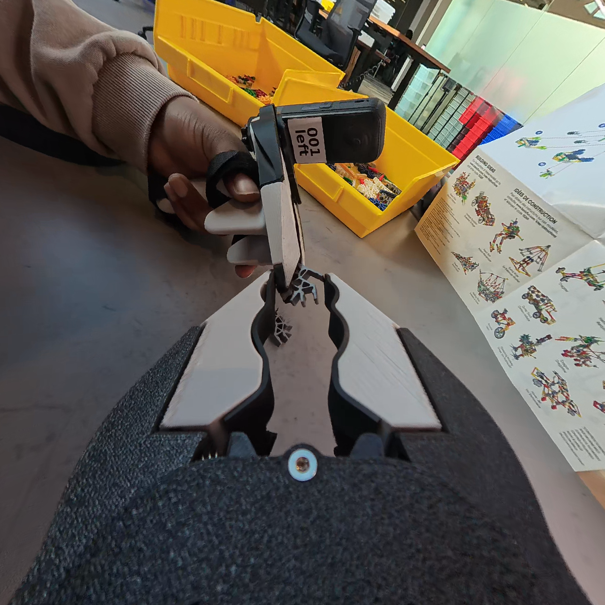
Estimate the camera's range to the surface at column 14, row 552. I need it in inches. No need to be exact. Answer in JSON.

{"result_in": 4}

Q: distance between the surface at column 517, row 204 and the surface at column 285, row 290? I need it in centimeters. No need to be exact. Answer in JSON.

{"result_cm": 33}

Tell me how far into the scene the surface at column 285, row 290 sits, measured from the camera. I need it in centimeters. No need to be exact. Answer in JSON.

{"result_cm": 15}

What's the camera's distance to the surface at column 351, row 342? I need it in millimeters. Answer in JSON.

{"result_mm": 89}

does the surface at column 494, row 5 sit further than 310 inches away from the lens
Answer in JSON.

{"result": false}

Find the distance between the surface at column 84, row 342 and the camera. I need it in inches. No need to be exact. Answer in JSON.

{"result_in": 6}

